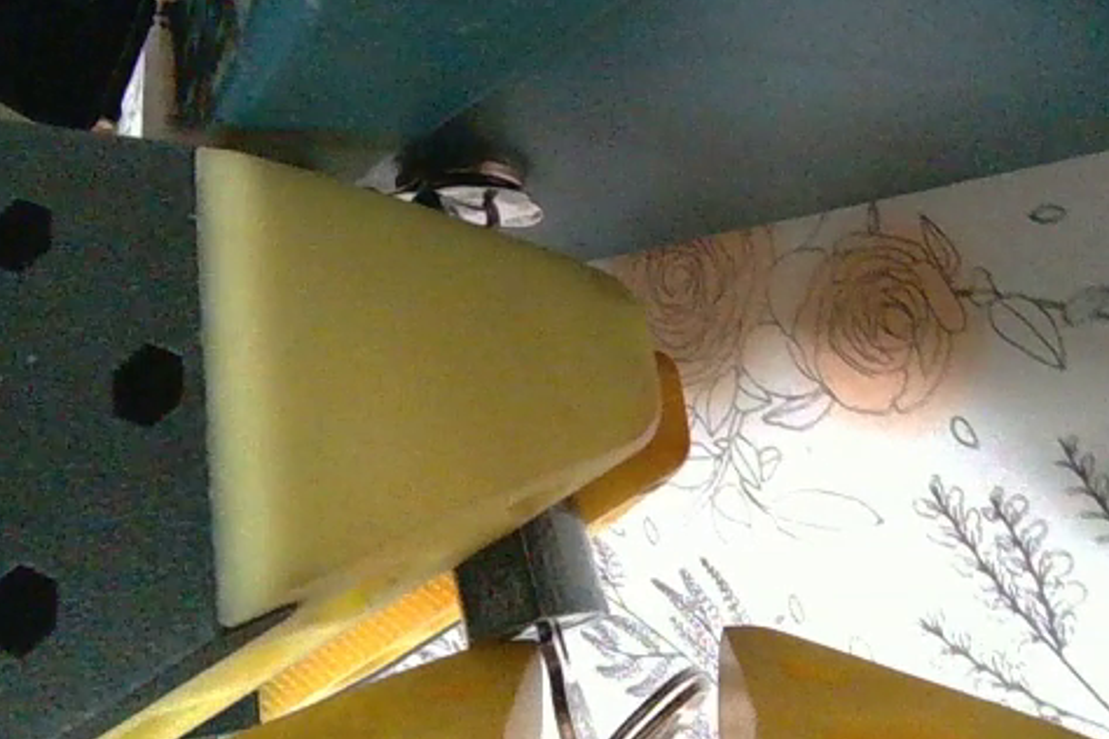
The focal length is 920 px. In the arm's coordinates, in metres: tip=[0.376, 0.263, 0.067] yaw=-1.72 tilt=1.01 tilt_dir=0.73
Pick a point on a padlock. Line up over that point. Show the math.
Padlock: at (529, 576)
Spot straight below the gripper: (626, 674)
Error right in the image: about 0.001 m
Error up in the image: about 0.011 m
Image right, in the arm's axes = (cos(yaw), sin(yaw)) = (cos(-1.72), sin(-1.72)) = (-0.149, -0.989)
Image up, in the arm's axes = (-sin(yaw), cos(yaw)) = (0.989, -0.149)
Move = error right * image right + error up * image up = 0.001 * (-0.149, -0.989) + 0.011 * (0.989, -0.149) = (0.011, -0.003) m
New position = tip + move = (0.376, 0.263) + (0.011, -0.003) = (0.387, 0.260) m
Distance to move = sqrt(0.011^2 + (-0.003)^2) = 0.011 m
Lined up to begin with (within 0.02 m)? 0.011 < 0.02, so yes
